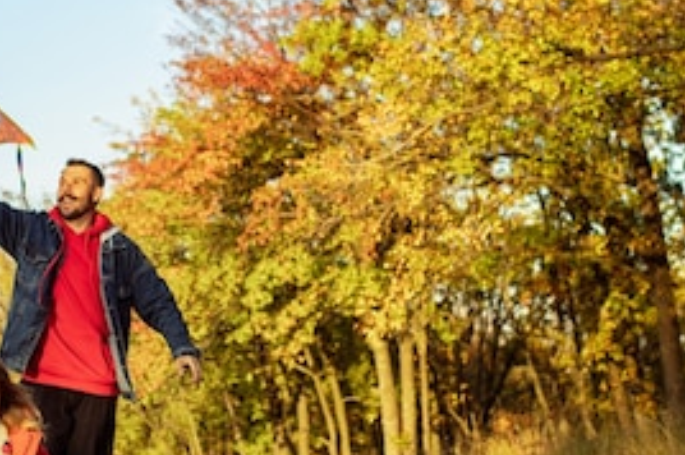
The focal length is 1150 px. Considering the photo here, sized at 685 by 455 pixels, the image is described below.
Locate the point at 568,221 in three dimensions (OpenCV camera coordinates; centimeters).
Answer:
(337, -8, 1778)

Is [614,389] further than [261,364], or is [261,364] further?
[261,364]

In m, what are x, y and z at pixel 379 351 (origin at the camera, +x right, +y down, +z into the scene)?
(0.62, 2.12, 19.77)

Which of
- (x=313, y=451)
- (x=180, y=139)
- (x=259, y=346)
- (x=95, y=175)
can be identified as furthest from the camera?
(x=313, y=451)

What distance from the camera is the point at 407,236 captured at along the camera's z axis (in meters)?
15.2

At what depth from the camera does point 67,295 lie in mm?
6495

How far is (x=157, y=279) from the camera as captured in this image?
6862 millimetres

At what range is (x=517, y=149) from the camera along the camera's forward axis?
48.2 ft

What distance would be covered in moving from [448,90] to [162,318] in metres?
7.23

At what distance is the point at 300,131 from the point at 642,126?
532 centimetres

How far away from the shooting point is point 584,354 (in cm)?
1933

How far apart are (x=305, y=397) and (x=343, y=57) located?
38.4 feet

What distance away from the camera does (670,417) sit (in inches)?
546

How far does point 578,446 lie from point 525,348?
1593cm

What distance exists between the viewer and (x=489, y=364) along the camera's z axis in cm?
2927

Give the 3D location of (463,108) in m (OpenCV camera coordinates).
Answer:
(1.34, -1.32, 13.16)

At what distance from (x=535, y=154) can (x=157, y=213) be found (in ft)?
27.2

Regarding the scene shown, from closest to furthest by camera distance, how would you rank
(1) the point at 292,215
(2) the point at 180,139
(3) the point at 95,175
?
(3) the point at 95,175
(1) the point at 292,215
(2) the point at 180,139

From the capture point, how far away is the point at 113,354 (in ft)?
21.7

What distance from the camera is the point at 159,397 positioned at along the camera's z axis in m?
25.7

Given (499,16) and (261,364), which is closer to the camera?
(499,16)

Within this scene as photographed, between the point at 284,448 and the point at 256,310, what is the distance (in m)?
8.86

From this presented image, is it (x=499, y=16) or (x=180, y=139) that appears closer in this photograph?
(x=499, y=16)
